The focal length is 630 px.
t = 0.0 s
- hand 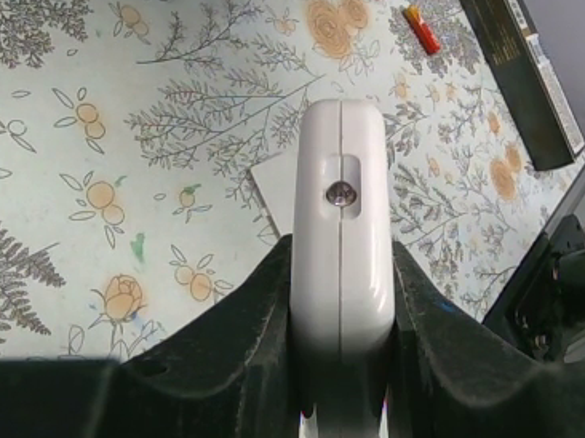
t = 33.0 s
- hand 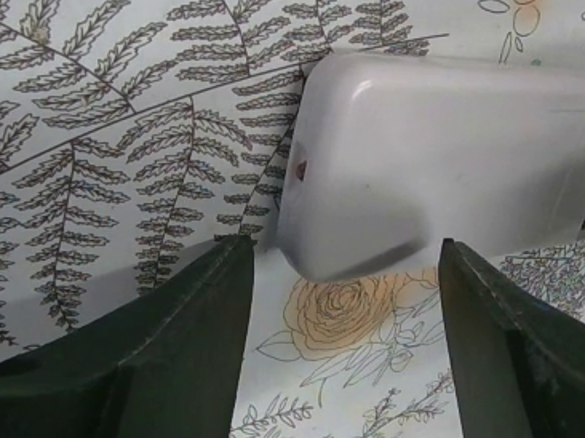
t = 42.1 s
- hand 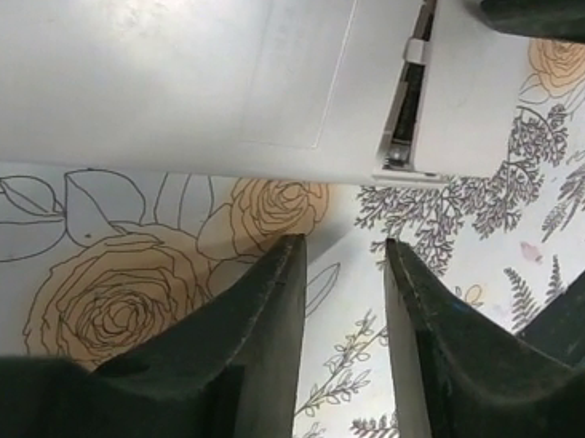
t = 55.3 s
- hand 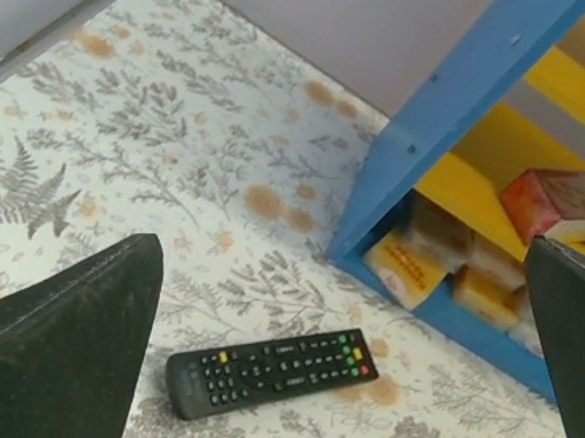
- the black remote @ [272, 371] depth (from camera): 0.49 meters.
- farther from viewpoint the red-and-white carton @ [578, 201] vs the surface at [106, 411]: The red-and-white carton @ [578, 201].
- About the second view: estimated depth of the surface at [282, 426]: 0.19 meters.
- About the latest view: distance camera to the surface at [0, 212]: 0.48 meters.
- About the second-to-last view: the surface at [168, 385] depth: 0.07 meters.
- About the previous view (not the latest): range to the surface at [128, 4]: 0.09 meters.
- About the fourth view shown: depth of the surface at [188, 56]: 0.68 meters.
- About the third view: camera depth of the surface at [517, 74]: 0.14 meters.
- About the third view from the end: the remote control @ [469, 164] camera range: 0.15 meters.
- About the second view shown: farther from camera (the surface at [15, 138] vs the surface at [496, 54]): The surface at [496, 54].
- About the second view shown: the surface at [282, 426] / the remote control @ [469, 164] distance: 0.10 meters.
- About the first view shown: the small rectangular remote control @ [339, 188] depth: 0.11 meters.
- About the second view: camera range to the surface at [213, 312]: 0.11 meters.
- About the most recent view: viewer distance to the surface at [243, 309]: 0.53 meters.
